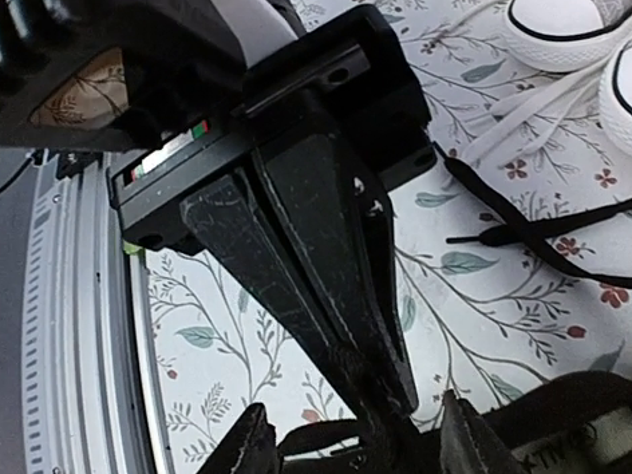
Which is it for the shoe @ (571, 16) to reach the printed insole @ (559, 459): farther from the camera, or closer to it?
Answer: Closer
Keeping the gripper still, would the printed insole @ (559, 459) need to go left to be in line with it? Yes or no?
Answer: Yes
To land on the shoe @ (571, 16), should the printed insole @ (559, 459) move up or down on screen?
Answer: Up
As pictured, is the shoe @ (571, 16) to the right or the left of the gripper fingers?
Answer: Right
